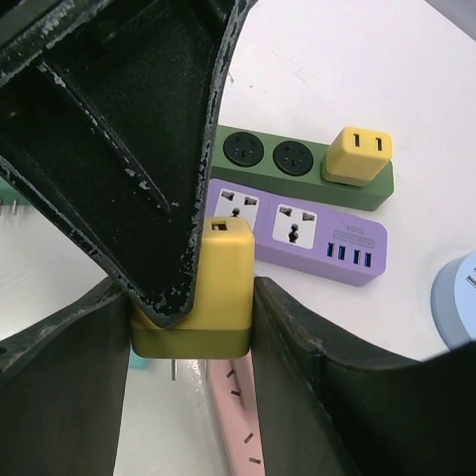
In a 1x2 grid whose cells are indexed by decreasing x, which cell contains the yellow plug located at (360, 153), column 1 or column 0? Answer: column 0
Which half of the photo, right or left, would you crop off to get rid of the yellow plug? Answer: right
